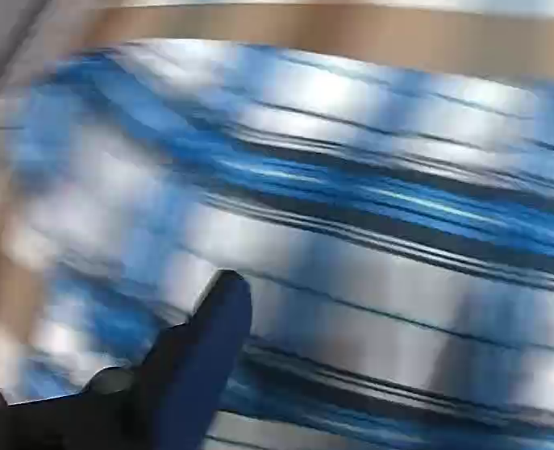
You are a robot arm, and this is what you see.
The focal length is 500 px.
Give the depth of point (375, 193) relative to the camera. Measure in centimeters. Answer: Looks like 25.7 centimeters.
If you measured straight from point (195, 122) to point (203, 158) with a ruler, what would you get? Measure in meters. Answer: ~0.028 meters
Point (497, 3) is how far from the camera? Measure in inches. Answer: Depth: 10.6 inches.
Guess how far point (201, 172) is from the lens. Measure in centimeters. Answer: Around 30.9 centimeters.
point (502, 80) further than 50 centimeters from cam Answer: No
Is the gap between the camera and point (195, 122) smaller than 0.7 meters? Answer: Yes
